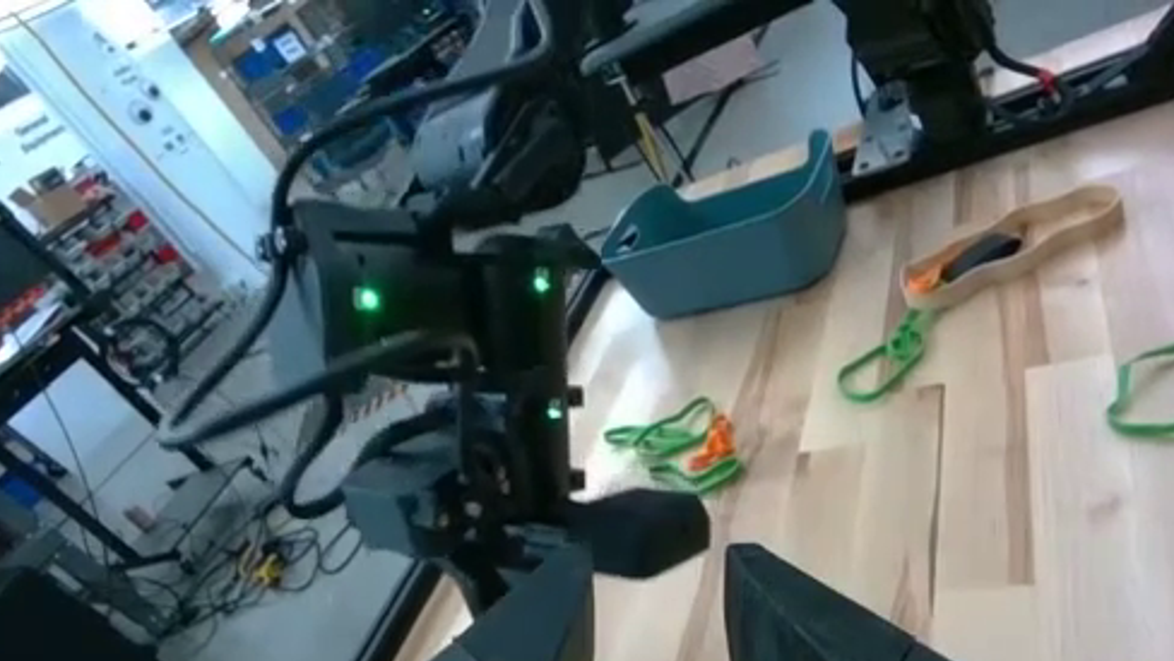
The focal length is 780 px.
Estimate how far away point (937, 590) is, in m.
0.375
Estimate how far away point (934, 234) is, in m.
0.598
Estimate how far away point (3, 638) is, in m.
2.149
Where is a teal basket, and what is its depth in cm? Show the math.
Pixel: (722, 251)
Edges: (616, 276), (841, 199)
Size in pixels = √((841 - 616)² + (276 - 199)²) = 238 px
True size ≈ 19.6 cm
Depth = focal length · true size / size in pixels = 780 · 19.6 / 238 = 64.2 cm
